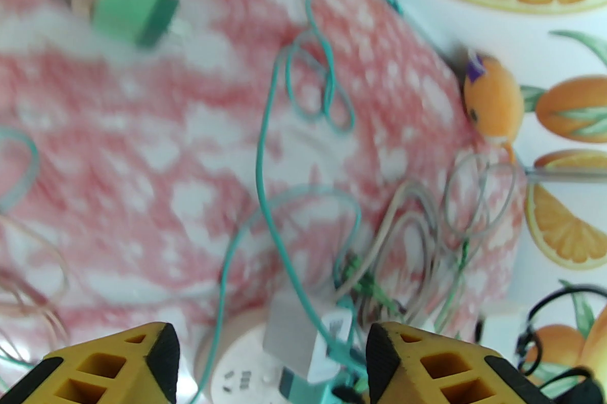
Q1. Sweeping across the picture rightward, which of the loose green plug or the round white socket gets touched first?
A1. the loose green plug

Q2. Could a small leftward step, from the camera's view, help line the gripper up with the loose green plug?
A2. yes

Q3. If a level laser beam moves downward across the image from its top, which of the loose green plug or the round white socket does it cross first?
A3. the loose green plug

